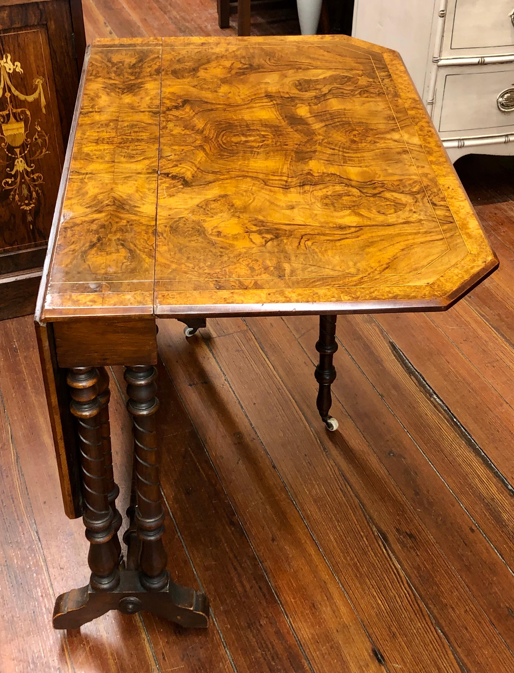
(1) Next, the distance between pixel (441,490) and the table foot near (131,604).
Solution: about 2.9 feet
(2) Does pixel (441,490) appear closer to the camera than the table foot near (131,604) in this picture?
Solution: nope
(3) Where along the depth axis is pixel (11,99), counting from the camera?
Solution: about 10.0 feet
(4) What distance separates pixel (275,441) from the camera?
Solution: about 10.0 feet
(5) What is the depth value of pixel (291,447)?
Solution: about 9.9 feet
